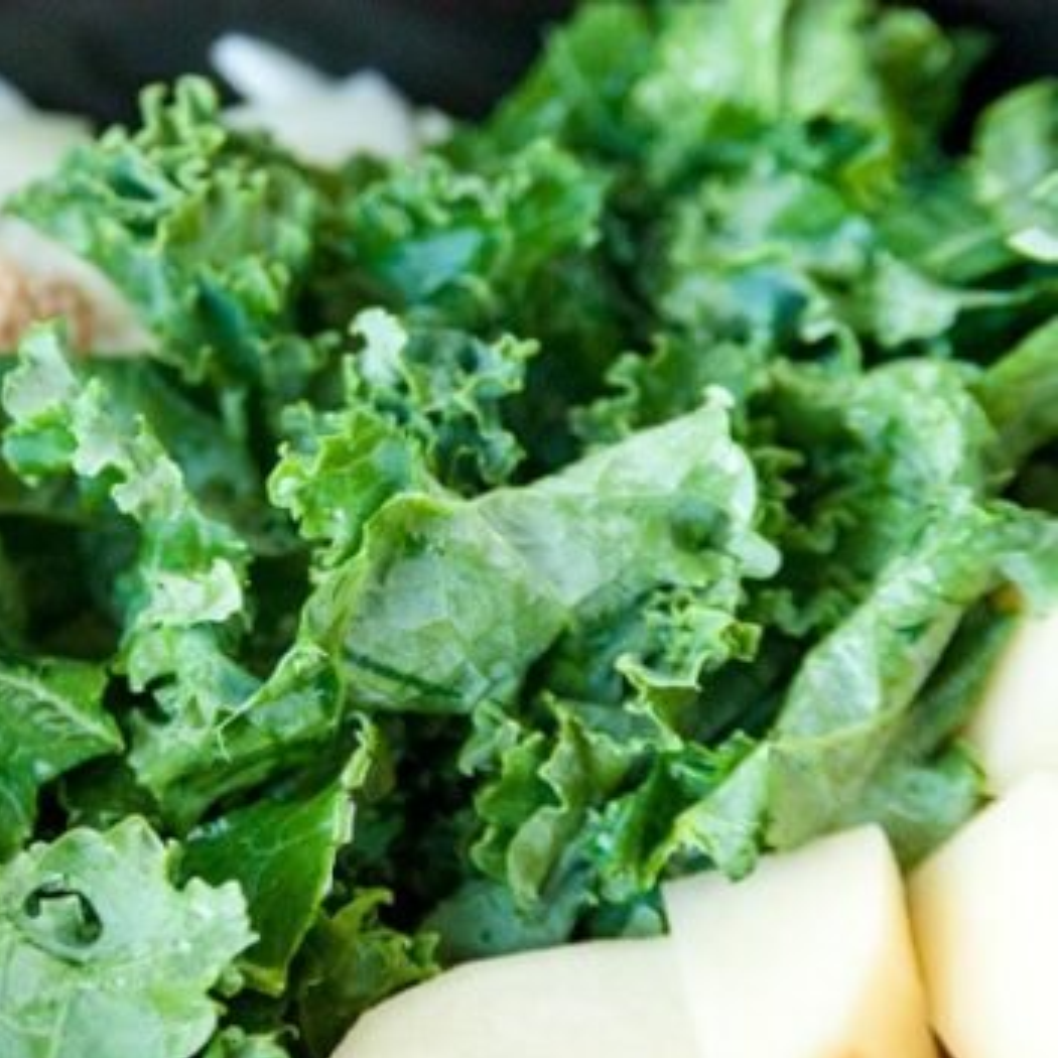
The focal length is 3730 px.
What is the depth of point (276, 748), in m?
0.440
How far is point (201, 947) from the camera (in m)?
0.411
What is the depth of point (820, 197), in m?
0.519
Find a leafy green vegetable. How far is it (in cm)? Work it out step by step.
Location: (530, 563)
Edge pixels: (331, 648), (754, 473)
Span in pixels = √((754 - 331)² + (648 - 473)²) = 458 px
Actual span ≈ 5.5 cm
Depth = focal length · actual span / span in pixels = 3730 · 5.5 / 458 = 44.8 cm
